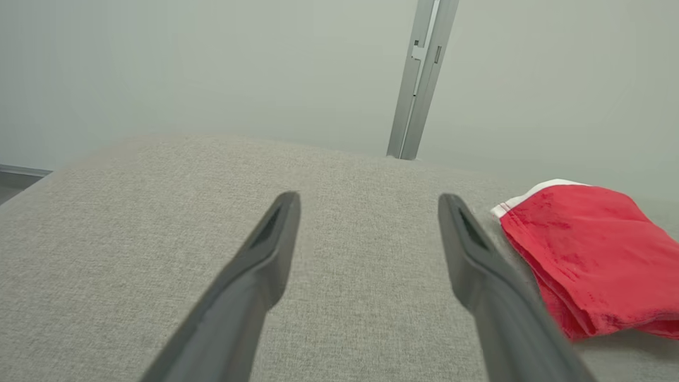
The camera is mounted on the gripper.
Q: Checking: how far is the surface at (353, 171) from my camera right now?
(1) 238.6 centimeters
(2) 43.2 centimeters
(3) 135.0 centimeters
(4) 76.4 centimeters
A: (2)
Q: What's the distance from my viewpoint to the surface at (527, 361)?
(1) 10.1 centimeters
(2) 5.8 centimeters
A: (2)
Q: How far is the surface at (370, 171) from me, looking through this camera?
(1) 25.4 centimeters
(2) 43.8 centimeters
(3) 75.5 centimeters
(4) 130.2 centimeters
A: (2)
